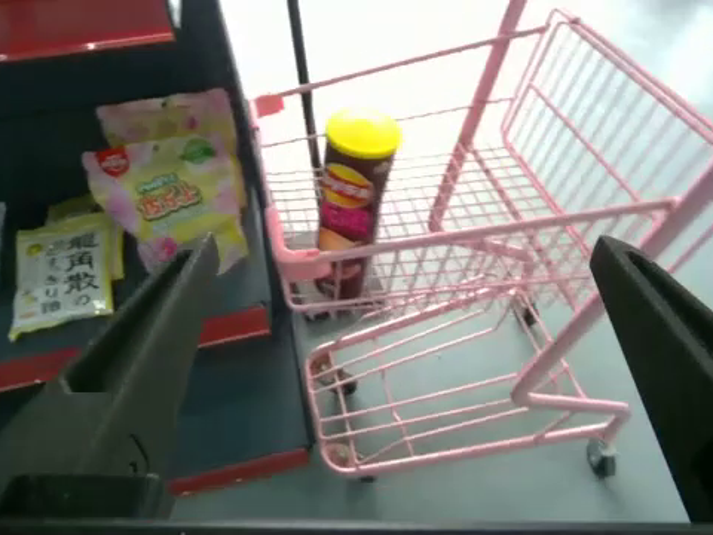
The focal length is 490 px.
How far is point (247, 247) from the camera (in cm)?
73.0
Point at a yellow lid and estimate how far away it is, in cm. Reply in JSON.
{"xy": [361, 128], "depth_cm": 41.7}
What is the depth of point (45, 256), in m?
0.698
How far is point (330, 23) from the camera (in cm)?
244.0
